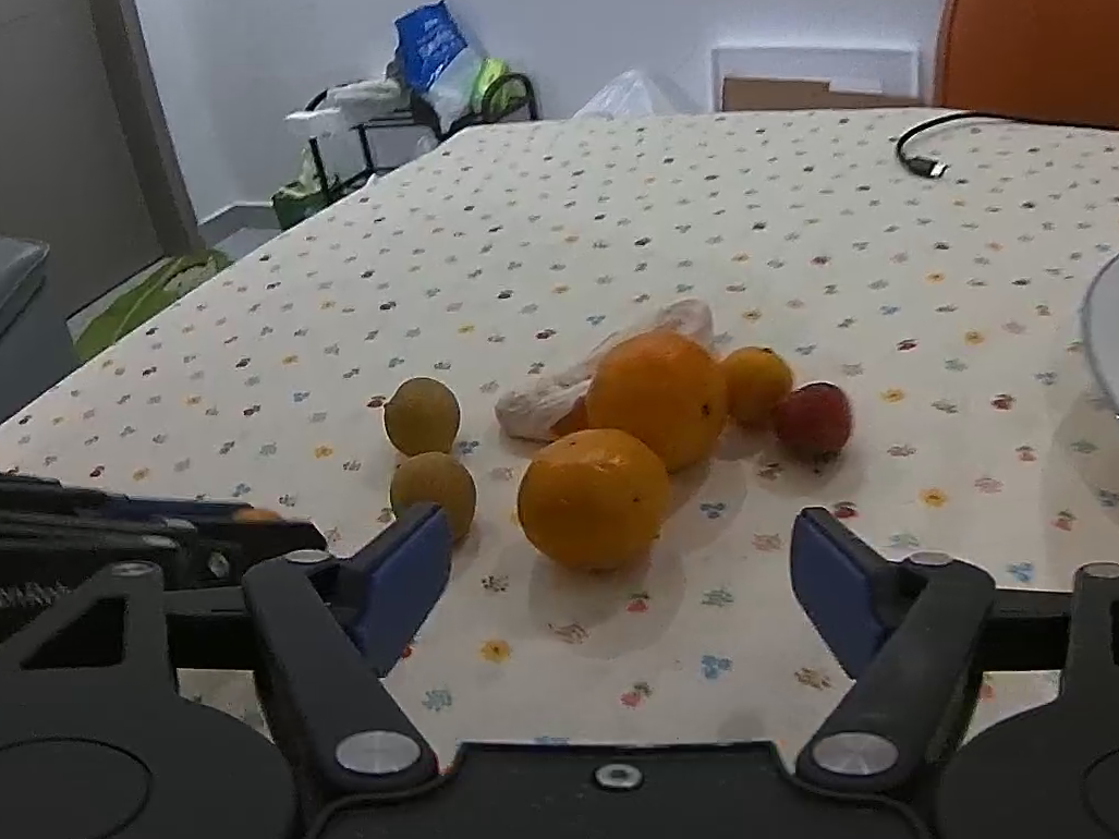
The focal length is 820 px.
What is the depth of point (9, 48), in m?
1.92
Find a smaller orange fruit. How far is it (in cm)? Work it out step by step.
Pixel: (755, 374)
Edges: (752, 347), (767, 424)
Size in pixels = √((767 - 752)² + (424 - 347)²) = 78 px
Actual size ≈ 2.5 cm
Depth = focal length · actual size / size in pixels = 820 · 2.5 / 78 = 26.3 cm
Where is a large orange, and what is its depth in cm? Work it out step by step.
Pixel: (658, 388)
Edges: (601, 360), (721, 429)
Size in pixels = √((721 - 601)² + (429 - 360)²) = 138 px
Actual size ≈ 4.1 cm
Depth = focal length · actual size / size in pixels = 820 · 4.1 / 138 = 24.4 cm
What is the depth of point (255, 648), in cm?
8.0
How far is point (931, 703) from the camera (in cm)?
6.3
